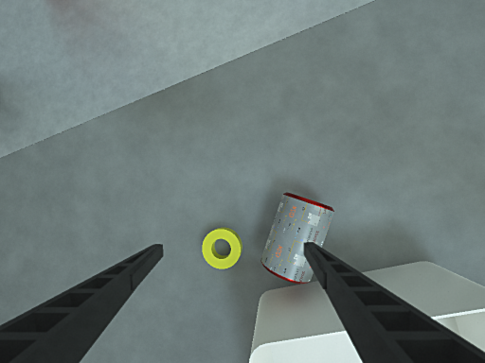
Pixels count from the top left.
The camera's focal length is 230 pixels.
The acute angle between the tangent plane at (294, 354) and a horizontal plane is 0°.
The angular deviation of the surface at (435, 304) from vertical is 0°.
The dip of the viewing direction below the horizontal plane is 81°.
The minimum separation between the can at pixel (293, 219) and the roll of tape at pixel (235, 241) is 0.036m.
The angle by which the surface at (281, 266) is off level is 16°.
